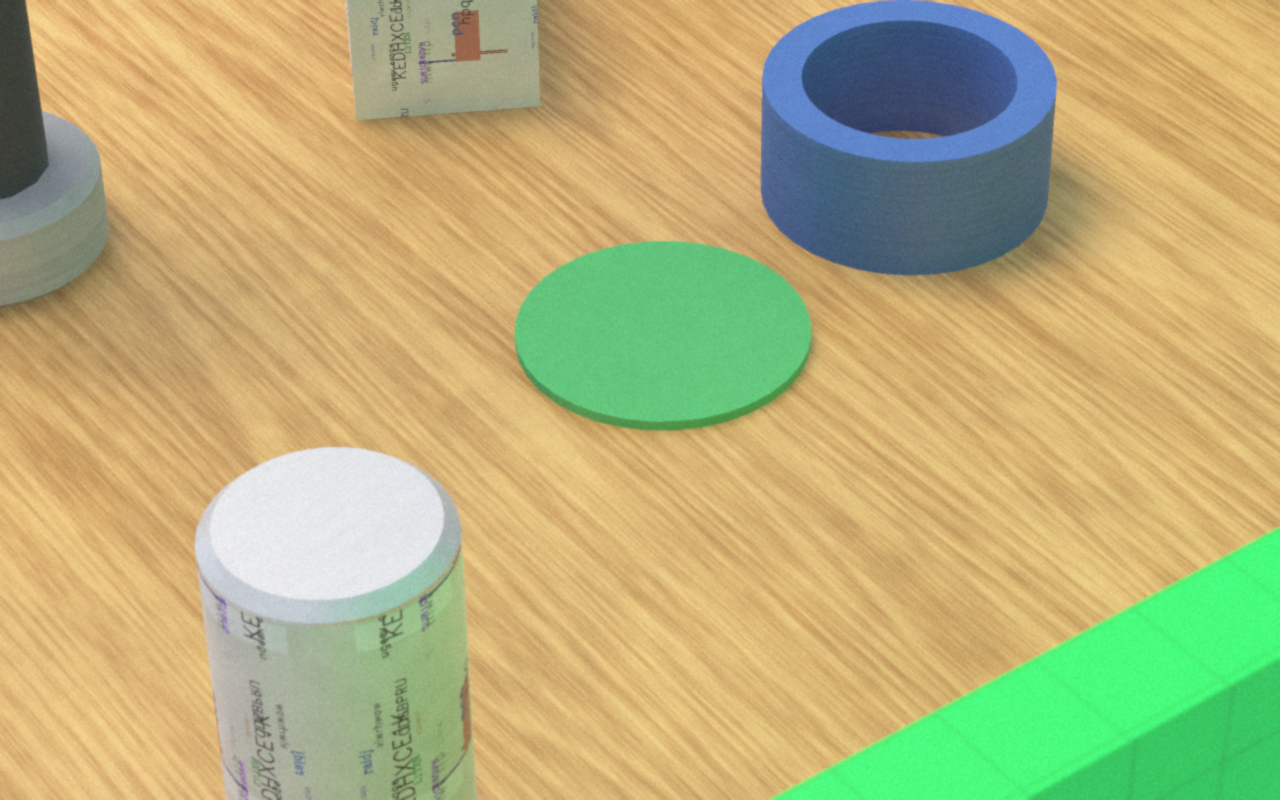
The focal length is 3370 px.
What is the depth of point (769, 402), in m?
1.121
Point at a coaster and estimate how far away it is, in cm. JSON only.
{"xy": [663, 335], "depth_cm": 114.4}
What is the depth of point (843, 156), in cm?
115.3
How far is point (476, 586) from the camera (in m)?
1.052
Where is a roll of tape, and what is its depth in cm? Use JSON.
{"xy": [898, 180], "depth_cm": 115.2}
